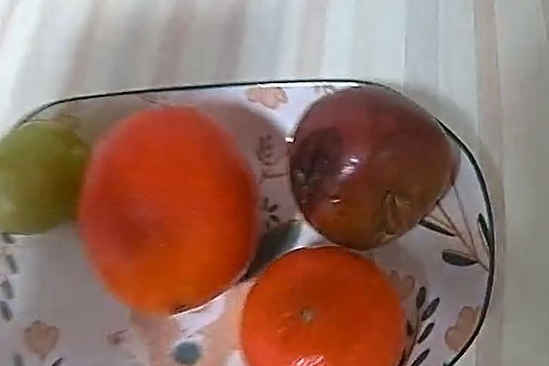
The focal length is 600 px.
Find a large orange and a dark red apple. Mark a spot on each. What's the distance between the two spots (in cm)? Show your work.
Large orange: at (170, 210), depth: about 21.5 cm
Dark red apple: at (368, 171), depth: about 21.7 cm
Offset in the image plane: about 7.4 cm
Depth offset = 21.7 - 21.5 = 0.2 cm
Distance = sqrt(offset in the image plane^2 + depth offset^2) = sqrt(7.4^2 + 0.2^2) = 7.4 cm
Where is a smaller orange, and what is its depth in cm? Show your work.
Pixel: (325, 328)
Edges: (245, 299), (399, 361)
Apparent size = sqrt((399 - 245)^2 + (361 - 299)^2) = 166 px
Physical size: about 6.2 cm
Distance from the camera = focal length * physical size / apparent size = 600 * 6.2 / 166 = 22.4 cm
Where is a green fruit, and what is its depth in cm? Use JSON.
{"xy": [35, 176], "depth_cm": 25.2}
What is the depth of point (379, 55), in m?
0.307
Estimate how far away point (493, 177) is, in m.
0.279
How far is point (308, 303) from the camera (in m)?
0.214
